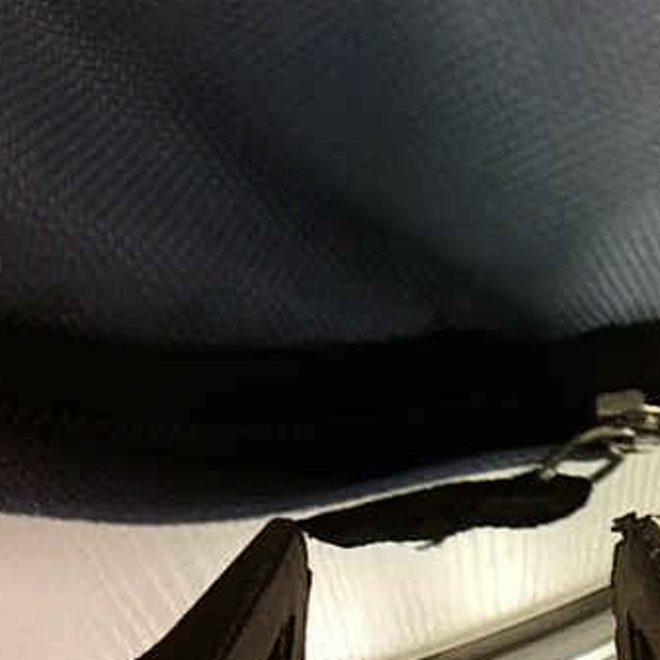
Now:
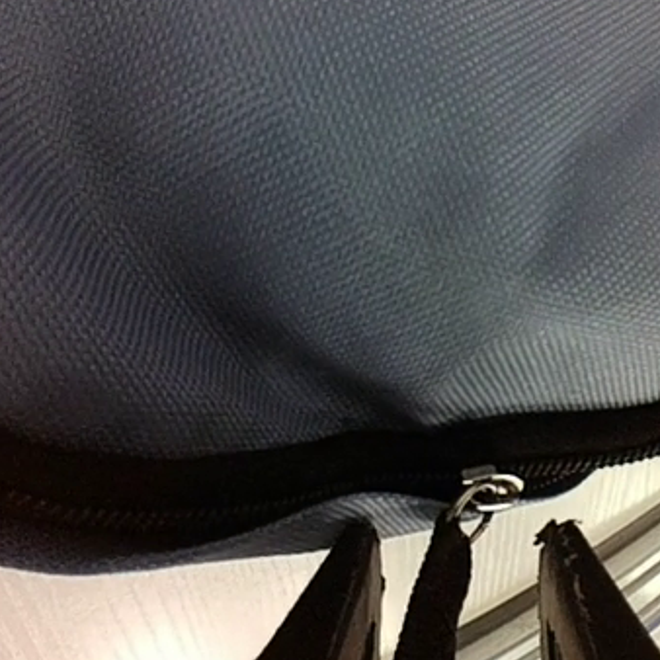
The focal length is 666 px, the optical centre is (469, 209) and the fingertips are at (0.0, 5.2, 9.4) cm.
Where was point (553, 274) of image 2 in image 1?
out of view
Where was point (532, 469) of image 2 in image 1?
out of view
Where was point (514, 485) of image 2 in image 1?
out of view
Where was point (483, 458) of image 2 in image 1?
[628, 382]
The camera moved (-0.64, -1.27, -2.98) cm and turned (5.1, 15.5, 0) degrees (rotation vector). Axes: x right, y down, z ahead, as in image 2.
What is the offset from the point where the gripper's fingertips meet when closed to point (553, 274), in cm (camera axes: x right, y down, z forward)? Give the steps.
In image 1: out of view, so can't triangulate
Estimated depth: about 9.7 cm
Right of the camera = (x - centre x) * depth / focal length = (553 - 469) * 9.7 / 666 = 1.2 cm
Down from the camera = (y - centre y) * depth / focal length = (274 - 209) * 9.7 / 666 = 0.9 cm
Offset = (right, down, depth) - fingertips = (1.2, 0.9, 9.7) - (0.0, 5.2, 9.4) = (1.2, -4.3, 0.3) cm
Between the fingers? no
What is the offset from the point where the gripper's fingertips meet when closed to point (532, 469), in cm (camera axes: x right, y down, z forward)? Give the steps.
In image 1: out of view, so can't triangulate
Estimated depth: about 10.0 cm
Right of the camera: about 1.0 cm
Down from the camera: about 4.1 cm
Offset = (right, down, depth) - fingertips = (1.0, 4.1, 10.0) - (0.0, 5.2, 9.4) = (1.0, -1.1, 0.6) cm
Between the fingers? maybe
